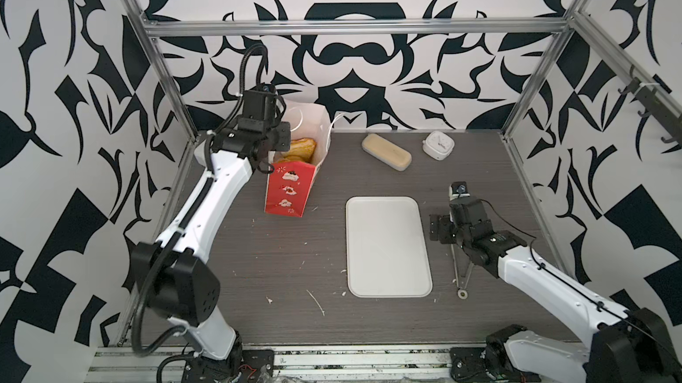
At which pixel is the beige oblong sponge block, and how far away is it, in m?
(382, 150), 1.140 m
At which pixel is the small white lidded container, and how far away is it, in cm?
(438, 145), 114.8 cm
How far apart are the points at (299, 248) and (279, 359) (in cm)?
28.1
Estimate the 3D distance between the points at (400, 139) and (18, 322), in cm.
105.3
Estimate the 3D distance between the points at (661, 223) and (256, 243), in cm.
94.6
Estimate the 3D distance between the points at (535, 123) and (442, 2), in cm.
53.0
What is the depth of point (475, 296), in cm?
84.0
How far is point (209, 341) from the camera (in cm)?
57.5
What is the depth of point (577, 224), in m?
0.922
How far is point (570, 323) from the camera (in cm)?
48.0
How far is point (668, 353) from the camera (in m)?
0.417
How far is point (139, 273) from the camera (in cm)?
44.7
